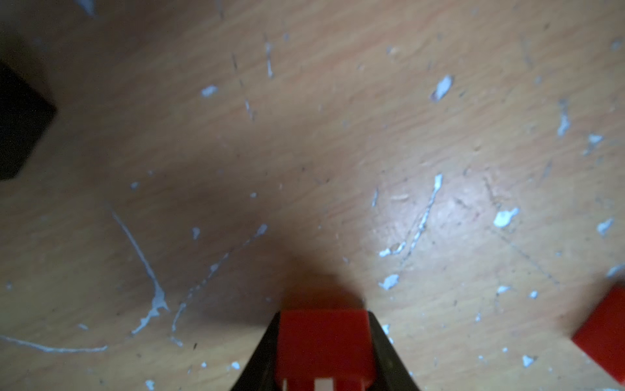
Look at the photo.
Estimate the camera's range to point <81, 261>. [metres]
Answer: Roughly 0.086 m
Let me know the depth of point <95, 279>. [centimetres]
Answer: Roughly 8.9 cm
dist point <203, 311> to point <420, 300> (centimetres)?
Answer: Roughly 9.5 cm
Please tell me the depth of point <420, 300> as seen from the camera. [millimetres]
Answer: Roughly 96 mm
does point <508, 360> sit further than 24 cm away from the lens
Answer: No
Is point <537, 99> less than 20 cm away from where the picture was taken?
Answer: Yes
